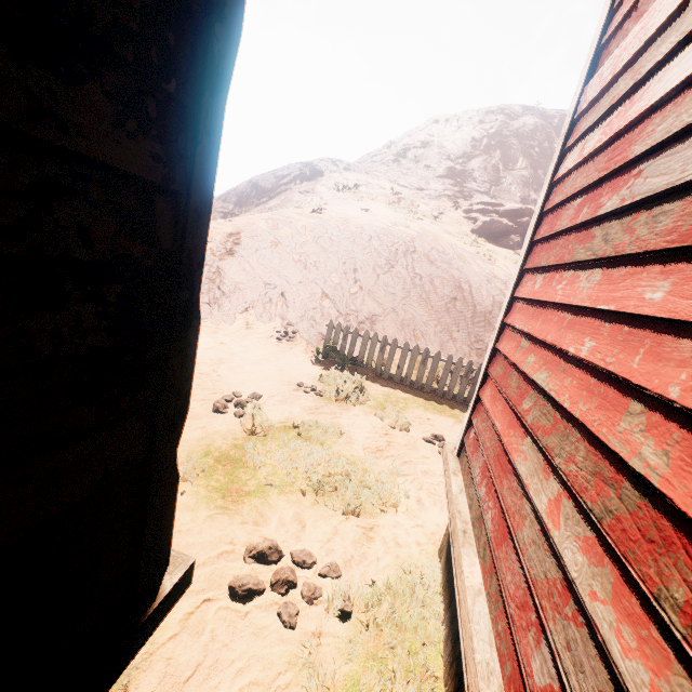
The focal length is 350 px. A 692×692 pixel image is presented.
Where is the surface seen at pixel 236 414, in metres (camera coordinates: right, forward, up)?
(-1.57, 4.94, -0.98)

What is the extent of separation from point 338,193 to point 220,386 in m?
19.2

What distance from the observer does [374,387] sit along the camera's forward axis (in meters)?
7.61

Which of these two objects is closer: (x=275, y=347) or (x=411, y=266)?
(x=275, y=347)

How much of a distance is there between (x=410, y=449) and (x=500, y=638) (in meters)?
3.85

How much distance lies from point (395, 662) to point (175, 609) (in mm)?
1499

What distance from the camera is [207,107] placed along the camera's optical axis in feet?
3.14

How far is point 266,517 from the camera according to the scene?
3268 mm

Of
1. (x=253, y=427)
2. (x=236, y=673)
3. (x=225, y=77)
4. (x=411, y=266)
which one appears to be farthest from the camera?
(x=411, y=266)

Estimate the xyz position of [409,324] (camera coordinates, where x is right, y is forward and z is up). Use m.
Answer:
(1.98, 10.82, 0.66)

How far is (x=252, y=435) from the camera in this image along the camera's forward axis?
4516mm

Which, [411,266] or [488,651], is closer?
[488,651]

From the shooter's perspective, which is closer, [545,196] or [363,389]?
[545,196]

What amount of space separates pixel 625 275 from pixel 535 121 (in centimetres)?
4616

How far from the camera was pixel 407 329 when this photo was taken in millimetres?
10680

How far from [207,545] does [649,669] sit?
2876 mm

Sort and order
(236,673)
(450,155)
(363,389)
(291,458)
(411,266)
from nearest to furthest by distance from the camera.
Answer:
1. (236,673)
2. (291,458)
3. (363,389)
4. (411,266)
5. (450,155)

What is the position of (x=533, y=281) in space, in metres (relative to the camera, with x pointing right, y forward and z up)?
(1.29, 2.38, 0.44)

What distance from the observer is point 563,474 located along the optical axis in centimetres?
132

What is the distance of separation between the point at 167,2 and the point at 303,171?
3003 cm

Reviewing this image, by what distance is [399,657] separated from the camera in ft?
7.00

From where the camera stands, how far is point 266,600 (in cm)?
247

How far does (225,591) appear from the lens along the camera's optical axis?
8.16 ft
